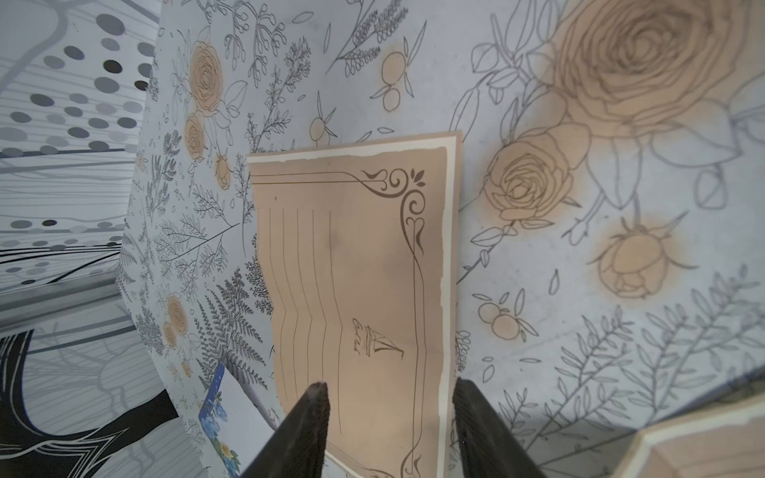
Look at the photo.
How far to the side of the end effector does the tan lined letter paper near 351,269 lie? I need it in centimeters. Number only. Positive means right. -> -1.8
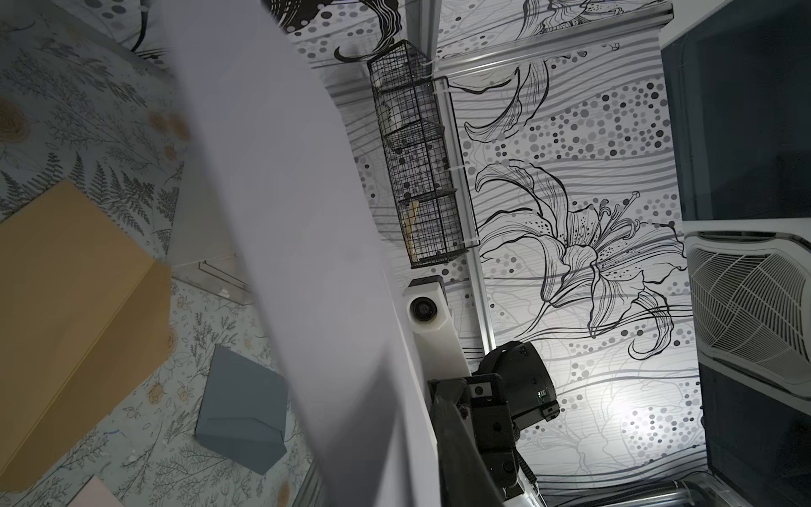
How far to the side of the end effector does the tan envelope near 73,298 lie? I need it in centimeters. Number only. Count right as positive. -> -31.9
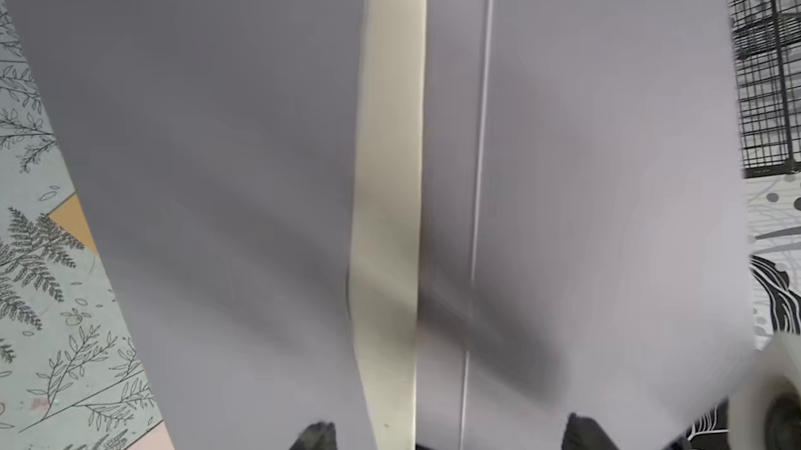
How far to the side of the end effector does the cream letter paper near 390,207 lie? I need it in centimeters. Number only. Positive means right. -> -1.2
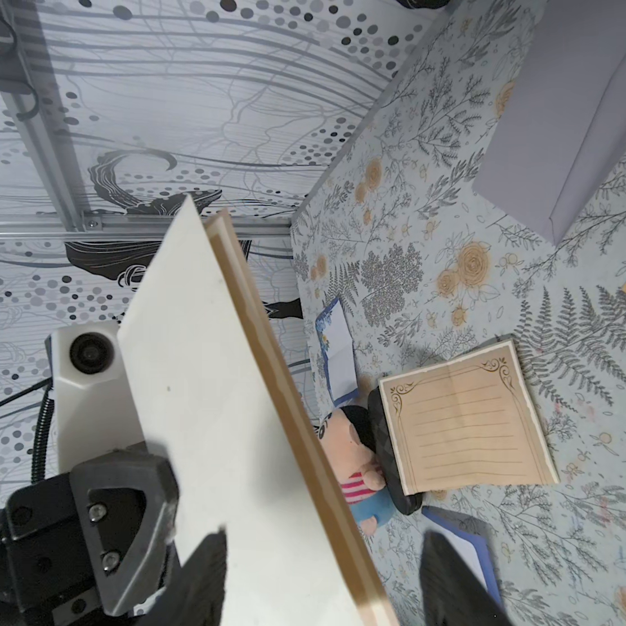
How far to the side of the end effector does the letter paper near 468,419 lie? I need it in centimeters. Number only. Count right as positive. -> +16.3
